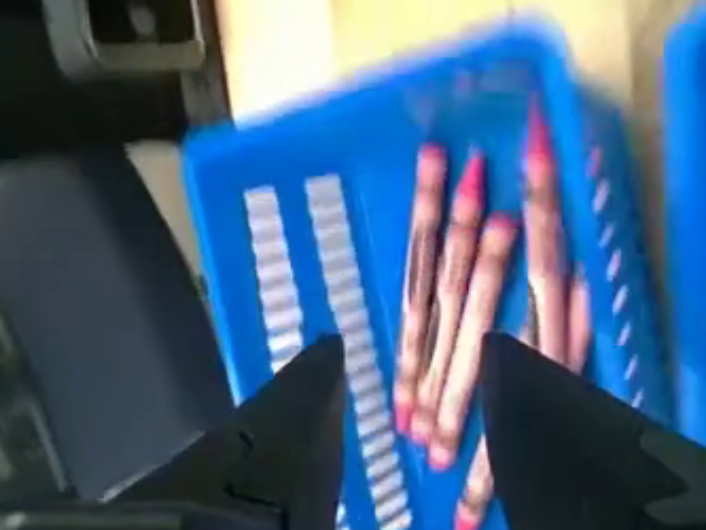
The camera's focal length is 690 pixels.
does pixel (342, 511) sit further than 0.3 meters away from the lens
Nope.
